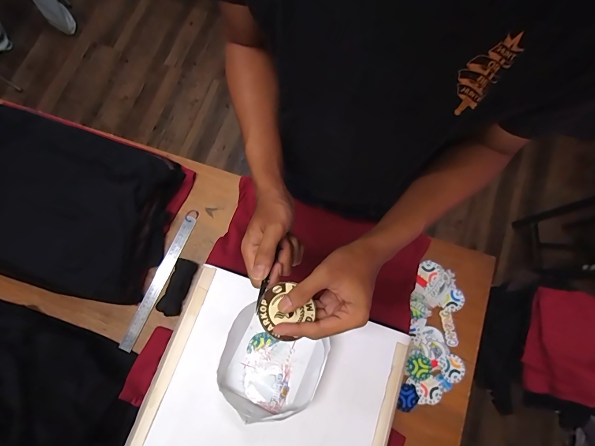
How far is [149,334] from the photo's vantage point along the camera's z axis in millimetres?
698

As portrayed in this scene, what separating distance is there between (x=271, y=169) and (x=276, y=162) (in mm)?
14

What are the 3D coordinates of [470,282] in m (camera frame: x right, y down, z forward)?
(0.414, 0.143, 0.746)

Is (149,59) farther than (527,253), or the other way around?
(149,59)

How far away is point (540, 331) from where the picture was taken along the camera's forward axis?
778mm

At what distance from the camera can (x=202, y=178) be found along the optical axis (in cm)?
79.3

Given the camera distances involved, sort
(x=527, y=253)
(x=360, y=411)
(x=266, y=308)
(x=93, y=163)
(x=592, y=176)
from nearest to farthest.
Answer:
(x=266, y=308) → (x=360, y=411) → (x=93, y=163) → (x=527, y=253) → (x=592, y=176)

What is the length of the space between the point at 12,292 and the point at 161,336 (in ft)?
1.184

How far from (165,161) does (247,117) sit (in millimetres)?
371

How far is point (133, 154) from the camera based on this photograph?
73.8cm

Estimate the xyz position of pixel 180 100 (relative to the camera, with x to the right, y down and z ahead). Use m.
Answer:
(-0.646, -0.678, 1.722)

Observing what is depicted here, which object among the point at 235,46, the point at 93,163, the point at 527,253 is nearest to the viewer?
the point at 235,46

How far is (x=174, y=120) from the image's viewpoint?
1.702 meters

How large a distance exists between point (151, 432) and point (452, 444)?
0.589m

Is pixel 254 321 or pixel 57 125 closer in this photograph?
pixel 254 321

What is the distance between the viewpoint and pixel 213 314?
559mm

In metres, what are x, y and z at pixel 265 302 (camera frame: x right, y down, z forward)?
(-0.036, 0.088, 0.345)

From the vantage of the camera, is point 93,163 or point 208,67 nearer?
point 93,163

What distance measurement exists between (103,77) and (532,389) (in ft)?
7.532

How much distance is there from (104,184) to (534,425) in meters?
1.890

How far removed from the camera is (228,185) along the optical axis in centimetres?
78.7

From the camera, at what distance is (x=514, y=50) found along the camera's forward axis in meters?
0.224

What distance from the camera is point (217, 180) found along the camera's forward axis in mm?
793
